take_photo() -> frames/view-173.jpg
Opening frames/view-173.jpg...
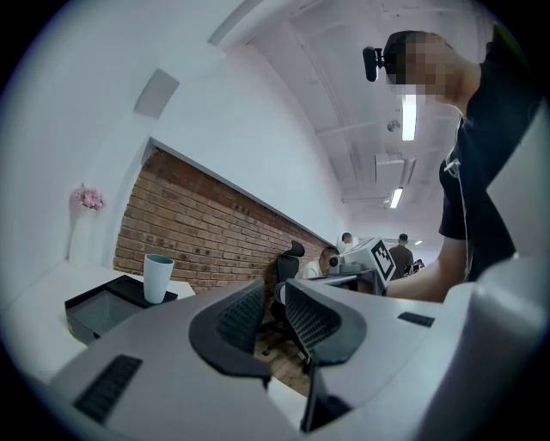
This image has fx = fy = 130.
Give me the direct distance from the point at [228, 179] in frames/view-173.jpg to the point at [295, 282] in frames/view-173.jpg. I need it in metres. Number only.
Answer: 0.84
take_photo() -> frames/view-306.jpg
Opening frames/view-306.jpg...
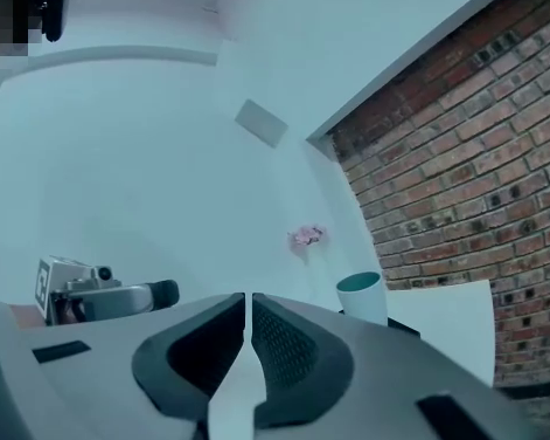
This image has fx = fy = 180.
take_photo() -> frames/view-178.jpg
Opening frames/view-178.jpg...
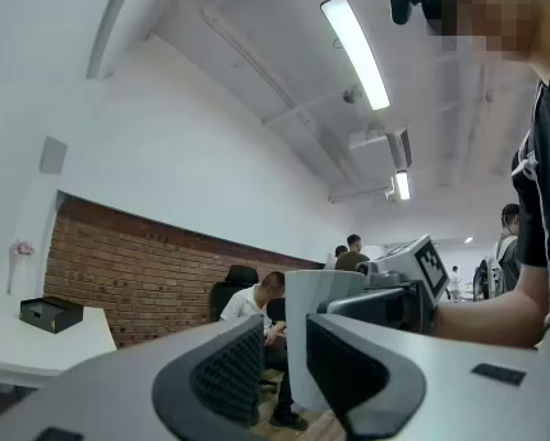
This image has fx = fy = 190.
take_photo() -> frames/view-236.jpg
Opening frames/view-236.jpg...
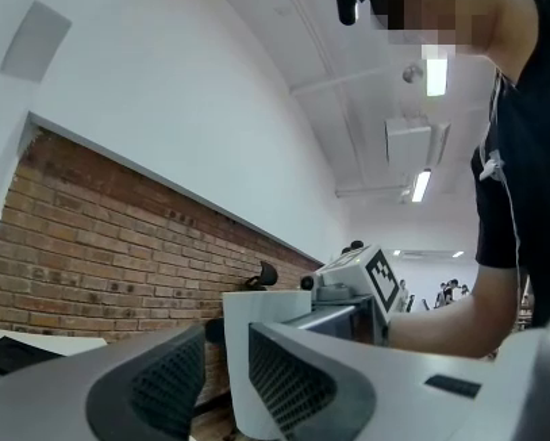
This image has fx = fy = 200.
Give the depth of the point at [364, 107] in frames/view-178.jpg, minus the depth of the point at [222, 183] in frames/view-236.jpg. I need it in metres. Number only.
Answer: 1.06
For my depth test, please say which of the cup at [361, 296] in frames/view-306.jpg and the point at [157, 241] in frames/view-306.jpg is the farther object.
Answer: point at [157, 241] in frames/view-306.jpg
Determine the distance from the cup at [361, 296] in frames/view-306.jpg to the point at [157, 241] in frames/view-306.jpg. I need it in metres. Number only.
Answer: 0.52
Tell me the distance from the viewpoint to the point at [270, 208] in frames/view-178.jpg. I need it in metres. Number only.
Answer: 2.35
